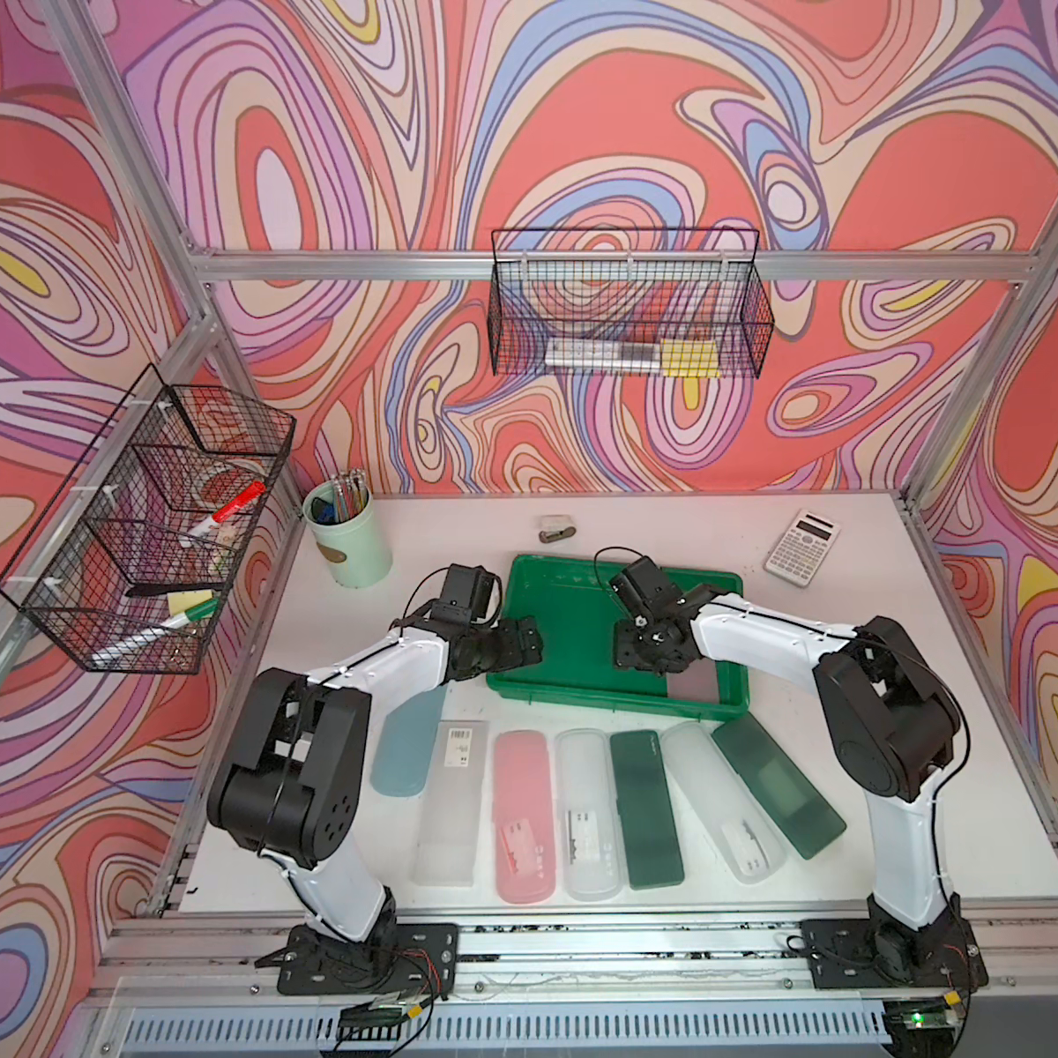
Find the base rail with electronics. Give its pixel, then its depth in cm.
(527, 985), 73.5 cm
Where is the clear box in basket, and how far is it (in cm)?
(638, 355), 83.4 cm
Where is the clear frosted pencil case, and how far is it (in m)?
(448, 847), 0.835 m
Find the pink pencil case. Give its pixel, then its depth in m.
(525, 760), 0.906 m
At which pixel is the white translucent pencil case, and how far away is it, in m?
(590, 859), 0.811 m
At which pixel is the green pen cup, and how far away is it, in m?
(343, 520), 1.004 m
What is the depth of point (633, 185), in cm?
86.4
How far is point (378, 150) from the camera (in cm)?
82.6
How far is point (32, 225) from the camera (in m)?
0.666
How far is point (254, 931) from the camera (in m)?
0.779
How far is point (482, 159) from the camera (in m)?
0.839
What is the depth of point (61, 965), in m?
0.696
